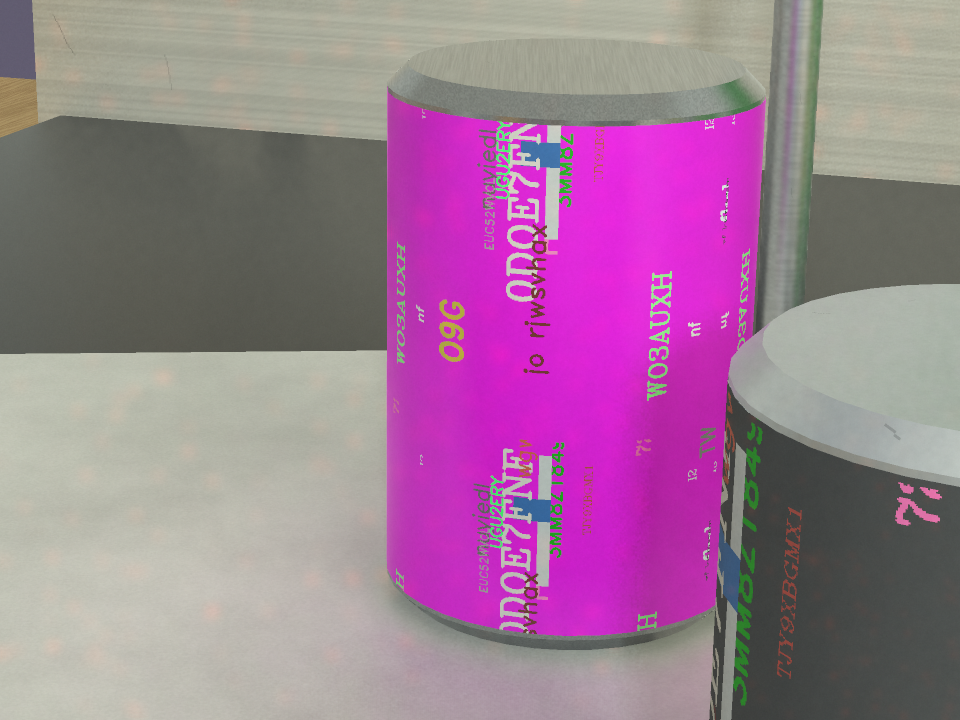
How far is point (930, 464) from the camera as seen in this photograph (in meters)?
0.23

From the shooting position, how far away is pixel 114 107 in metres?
0.96

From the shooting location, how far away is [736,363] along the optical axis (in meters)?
0.26

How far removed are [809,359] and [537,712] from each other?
0.14 m

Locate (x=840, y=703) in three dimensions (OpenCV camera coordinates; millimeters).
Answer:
(42, 40, 243)

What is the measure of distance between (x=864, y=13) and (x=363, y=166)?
217 millimetres

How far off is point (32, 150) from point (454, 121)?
0.55 metres

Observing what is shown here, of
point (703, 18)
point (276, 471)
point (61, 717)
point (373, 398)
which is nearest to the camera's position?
point (61, 717)

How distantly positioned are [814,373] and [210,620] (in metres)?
0.20

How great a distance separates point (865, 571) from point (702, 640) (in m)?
0.18

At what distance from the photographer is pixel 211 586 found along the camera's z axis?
0.43 metres

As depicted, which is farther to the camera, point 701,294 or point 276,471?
point 276,471

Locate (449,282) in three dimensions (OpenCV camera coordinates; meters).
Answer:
(-0.006, -0.015, 0.388)

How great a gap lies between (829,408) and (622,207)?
14.1cm

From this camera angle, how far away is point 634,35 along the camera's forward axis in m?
0.88

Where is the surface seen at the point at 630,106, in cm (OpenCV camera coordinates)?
(2.7, -4.6, 37.2)

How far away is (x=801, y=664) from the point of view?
246 millimetres

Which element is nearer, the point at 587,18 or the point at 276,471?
the point at 276,471

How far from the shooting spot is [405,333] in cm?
40.2

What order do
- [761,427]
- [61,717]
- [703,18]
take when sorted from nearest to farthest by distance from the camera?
[761,427], [61,717], [703,18]

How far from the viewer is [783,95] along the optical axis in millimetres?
573

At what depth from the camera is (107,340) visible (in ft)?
2.07
